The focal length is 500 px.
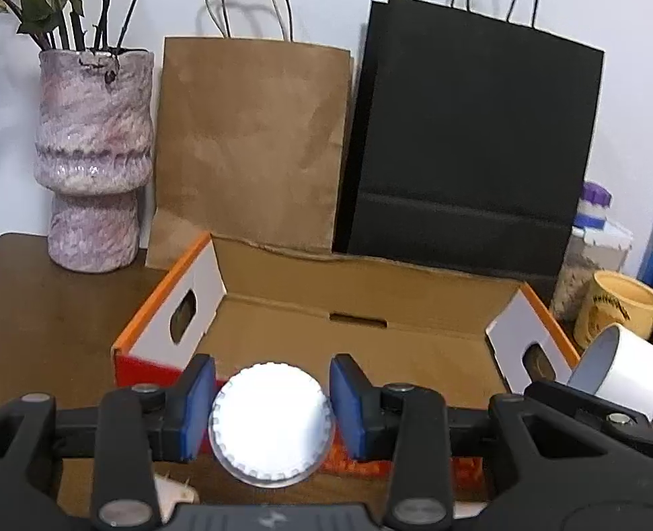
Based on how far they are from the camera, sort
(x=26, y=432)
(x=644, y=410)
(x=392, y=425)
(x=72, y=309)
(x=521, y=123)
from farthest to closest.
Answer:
(x=521, y=123) > (x=72, y=309) > (x=644, y=410) > (x=392, y=425) > (x=26, y=432)

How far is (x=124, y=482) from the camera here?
65 mm

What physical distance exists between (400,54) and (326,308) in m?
0.27

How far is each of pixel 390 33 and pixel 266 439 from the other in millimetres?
423

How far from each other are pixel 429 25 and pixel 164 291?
1.142ft

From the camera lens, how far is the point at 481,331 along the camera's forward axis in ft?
1.70

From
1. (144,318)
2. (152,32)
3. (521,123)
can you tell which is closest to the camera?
(144,318)

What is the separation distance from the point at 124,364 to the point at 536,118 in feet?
1.47

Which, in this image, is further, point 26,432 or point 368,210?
point 368,210

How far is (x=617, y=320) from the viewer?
49.1 cm

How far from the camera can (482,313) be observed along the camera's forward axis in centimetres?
50.8

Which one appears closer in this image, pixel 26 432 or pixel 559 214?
pixel 26 432

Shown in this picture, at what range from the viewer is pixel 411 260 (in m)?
0.53

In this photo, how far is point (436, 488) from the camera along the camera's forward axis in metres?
0.07

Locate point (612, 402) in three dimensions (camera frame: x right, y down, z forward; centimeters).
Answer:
(9.8, 4.6, 14.5)

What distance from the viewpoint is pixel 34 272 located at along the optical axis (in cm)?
49.1

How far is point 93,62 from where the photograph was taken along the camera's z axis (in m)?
0.41

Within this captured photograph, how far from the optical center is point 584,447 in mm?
79

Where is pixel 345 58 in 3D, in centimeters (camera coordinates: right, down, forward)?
(2.3, -21.9, 50.3)

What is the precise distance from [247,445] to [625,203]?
71.8 centimetres

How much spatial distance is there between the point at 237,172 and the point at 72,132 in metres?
0.18

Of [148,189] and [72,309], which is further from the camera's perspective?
[148,189]

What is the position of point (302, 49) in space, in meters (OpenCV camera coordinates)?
(-0.022, -0.225, 0.491)
